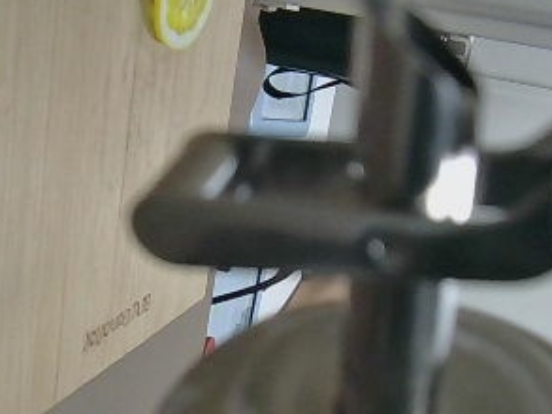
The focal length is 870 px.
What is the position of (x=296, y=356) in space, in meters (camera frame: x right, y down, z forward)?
(0.004, 0.026, 0.152)

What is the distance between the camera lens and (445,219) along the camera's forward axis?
121mm

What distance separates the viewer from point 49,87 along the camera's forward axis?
33.1cm

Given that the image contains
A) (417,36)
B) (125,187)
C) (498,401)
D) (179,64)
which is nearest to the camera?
(417,36)

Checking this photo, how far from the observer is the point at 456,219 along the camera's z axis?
122mm

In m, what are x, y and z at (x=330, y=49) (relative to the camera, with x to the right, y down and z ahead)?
(0.042, -0.121, 0.687)

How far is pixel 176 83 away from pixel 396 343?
0.329 m

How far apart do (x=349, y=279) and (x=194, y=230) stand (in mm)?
27

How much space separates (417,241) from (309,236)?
1.6 cm

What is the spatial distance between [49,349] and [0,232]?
0.074 meters

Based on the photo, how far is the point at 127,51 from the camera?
38.2 cm

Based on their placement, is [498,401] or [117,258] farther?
[117,258]

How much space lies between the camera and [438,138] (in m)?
0.117

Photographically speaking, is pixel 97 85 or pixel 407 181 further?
pixel 97 85

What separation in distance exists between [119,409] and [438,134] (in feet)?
1.375

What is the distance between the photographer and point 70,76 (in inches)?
13.48

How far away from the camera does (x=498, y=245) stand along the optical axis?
11.9cm

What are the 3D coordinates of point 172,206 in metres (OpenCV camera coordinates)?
(-0.017, 0.000, 0.143)

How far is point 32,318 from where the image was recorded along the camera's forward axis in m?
0.353

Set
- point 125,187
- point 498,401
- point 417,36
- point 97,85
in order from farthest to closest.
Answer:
point 125,187 > point 97,85 > point 498,401 > point 417,36

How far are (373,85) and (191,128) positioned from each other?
35.5 centimetres

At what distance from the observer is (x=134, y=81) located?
39.5cm

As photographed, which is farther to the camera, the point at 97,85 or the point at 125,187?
the point at 125,187
